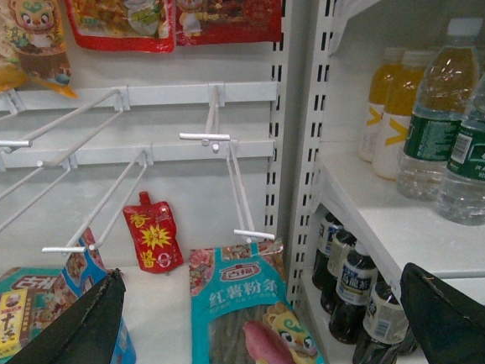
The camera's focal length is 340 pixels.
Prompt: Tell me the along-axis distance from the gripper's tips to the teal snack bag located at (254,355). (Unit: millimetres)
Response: 232 mm.

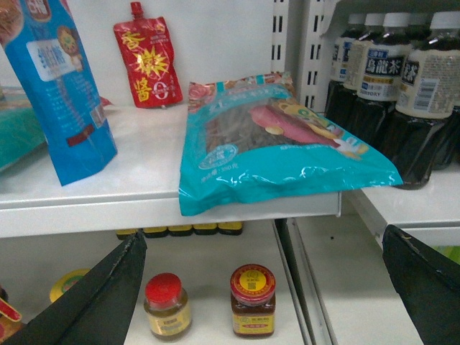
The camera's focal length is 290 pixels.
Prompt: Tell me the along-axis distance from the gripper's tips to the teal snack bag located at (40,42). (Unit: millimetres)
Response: 216 mm.

